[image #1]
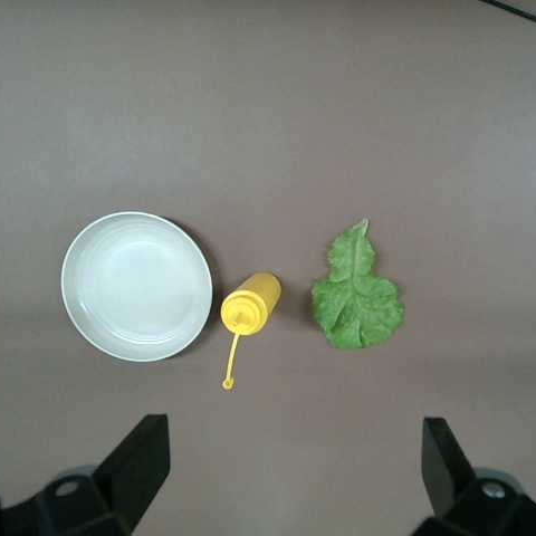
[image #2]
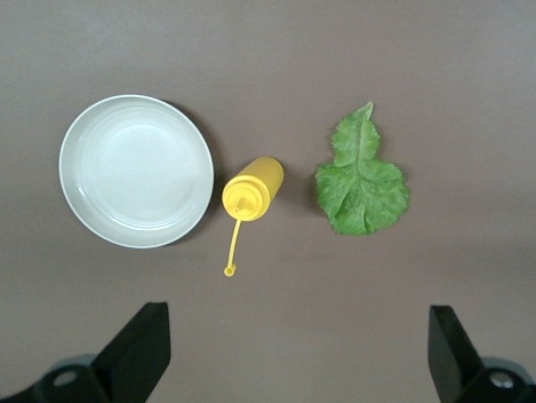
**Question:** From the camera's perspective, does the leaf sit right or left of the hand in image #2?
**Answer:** right

